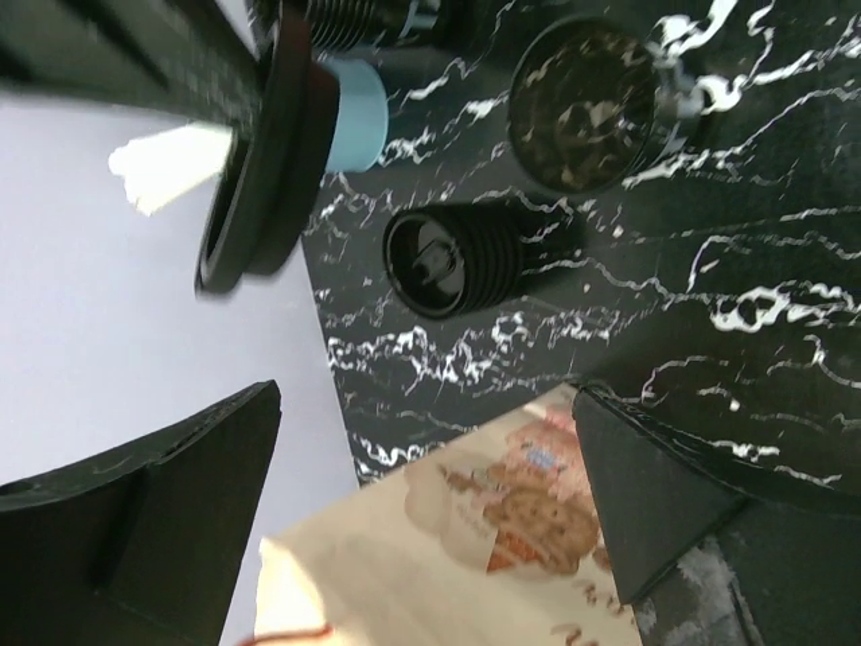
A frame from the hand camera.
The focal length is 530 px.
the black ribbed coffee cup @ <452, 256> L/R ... Right.
